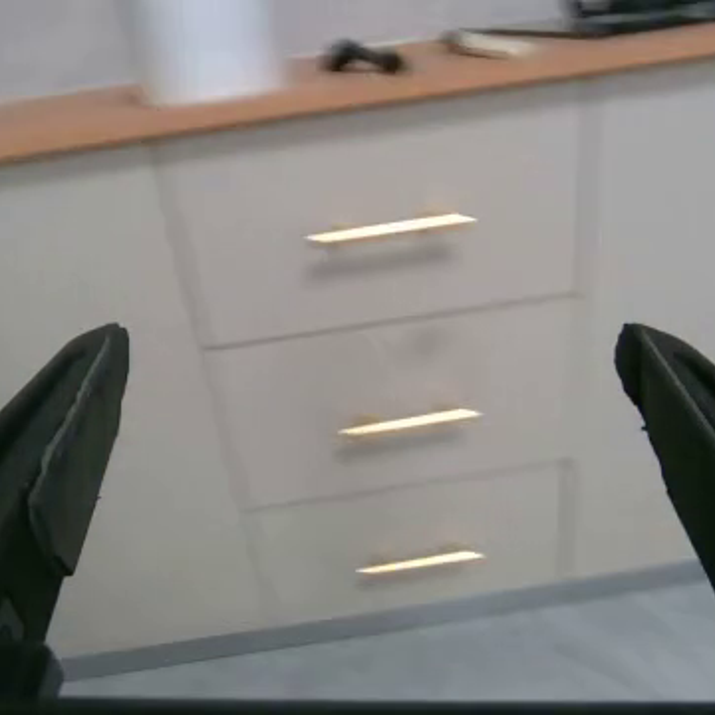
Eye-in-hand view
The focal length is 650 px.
<question>I need the width of the drawer near (471, 157).</question>
<answer>Approx. 8.1 inches.</answer>
<question>What's the distance from my viewpoint to the drawer near (471, 157)?</question>
<answer>Approx. 23.8 inches.</answer>
<question>If you measured the drawer near (471, 157) with a tape, what would you get along its longest side?</question>
<answer>Approx. 14.8 inches.</answer>
